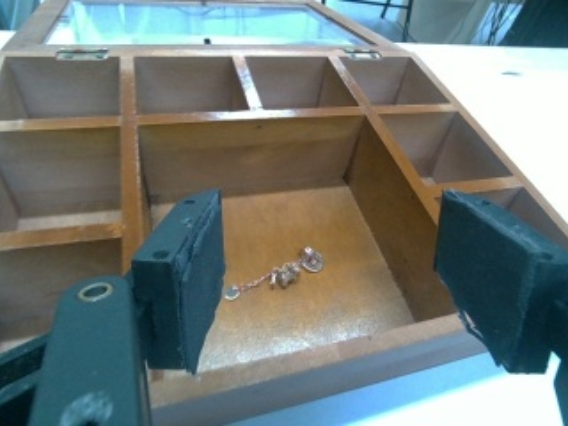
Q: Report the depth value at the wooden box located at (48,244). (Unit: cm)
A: 13.5 centimeters
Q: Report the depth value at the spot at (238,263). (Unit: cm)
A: 19.7 centimeters
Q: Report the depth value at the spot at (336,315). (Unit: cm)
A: 18.5 centimeters
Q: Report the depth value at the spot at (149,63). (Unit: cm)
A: 22.4 centimeters
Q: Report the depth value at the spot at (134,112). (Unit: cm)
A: 18.6 centimeters
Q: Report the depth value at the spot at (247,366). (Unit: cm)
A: 11.7 centimeters
